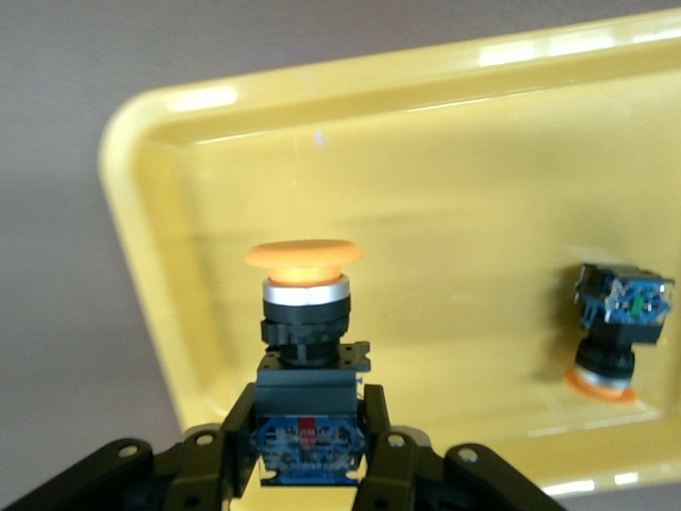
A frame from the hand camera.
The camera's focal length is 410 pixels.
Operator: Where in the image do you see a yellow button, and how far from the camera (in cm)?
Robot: (304,351), 13.3 centimetres
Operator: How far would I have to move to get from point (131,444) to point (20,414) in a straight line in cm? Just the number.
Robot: 20.2
